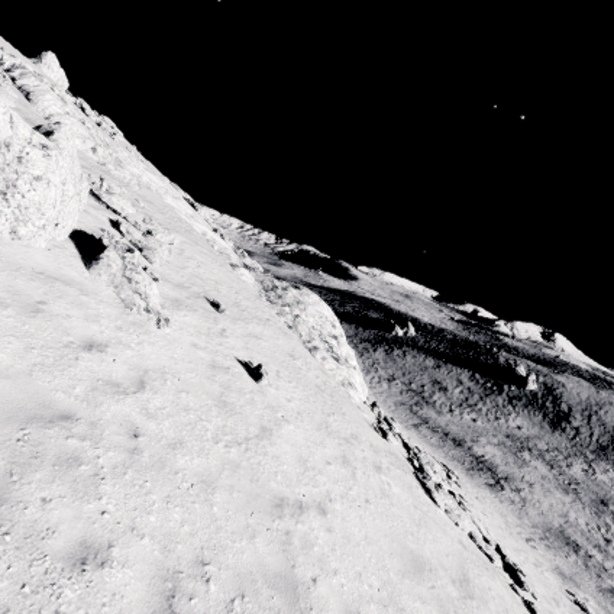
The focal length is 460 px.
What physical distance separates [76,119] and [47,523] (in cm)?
2113

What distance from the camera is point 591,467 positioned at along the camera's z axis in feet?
214

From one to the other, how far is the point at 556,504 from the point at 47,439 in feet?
174

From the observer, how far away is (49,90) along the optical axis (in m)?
20.7

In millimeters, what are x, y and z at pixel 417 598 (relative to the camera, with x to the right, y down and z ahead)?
(2010, 5474, 9013)

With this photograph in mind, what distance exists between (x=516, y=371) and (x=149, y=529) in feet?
281

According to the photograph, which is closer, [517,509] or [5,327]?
[5,327]

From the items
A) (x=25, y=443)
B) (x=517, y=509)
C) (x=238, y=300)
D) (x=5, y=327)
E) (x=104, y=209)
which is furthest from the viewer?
(x=517, y=509)

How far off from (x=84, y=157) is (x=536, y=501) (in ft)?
157

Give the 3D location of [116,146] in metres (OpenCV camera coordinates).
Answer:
(-11.56, -9.64, 26.71)

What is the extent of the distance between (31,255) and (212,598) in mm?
7327

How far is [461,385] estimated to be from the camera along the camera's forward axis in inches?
3014

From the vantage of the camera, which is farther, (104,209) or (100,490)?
(104,209)

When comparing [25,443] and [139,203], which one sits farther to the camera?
[139,203]

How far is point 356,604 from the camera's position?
24.2 ft

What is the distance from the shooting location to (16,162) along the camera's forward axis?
8.27m

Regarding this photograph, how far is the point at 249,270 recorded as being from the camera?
2540 cm

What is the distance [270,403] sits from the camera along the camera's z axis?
11.9 m

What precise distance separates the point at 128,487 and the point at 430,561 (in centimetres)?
804

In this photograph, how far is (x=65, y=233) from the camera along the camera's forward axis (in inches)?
423

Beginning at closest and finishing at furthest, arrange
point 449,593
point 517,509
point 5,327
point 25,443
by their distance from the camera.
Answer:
point 25,443
point 5,327
point 449,593
point 517,509

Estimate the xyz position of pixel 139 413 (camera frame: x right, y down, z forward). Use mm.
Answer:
(-2792, 1766, 7381)

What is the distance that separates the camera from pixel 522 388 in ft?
265
